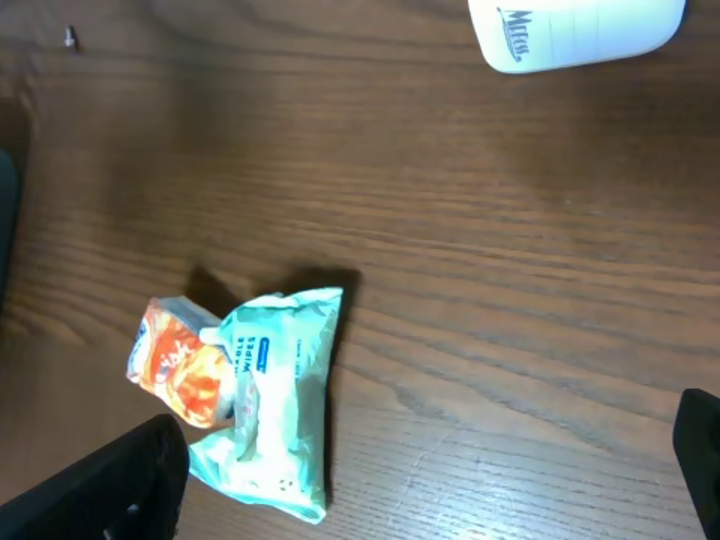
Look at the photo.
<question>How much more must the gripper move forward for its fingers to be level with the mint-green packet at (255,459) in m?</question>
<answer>Roughly 0.110 m.</answer>
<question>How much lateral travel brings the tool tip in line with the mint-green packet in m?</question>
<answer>For the mint-green packet: 0.081 m left.</answer>
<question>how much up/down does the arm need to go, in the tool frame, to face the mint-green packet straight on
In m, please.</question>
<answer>Target offset 0.118 m down.</answer>
